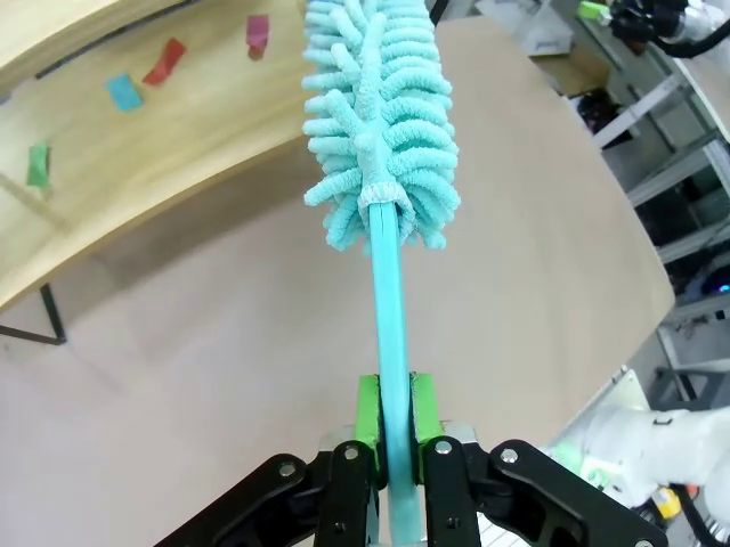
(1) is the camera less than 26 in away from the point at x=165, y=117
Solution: Yes
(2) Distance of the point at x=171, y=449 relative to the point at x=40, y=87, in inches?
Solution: 15.2 in
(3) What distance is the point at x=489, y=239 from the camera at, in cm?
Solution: 50.8 cm
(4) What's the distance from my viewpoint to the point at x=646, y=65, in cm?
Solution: 219.1 cm
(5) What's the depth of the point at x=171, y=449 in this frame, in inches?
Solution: 14.7 in
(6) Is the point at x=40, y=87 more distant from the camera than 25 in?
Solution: No
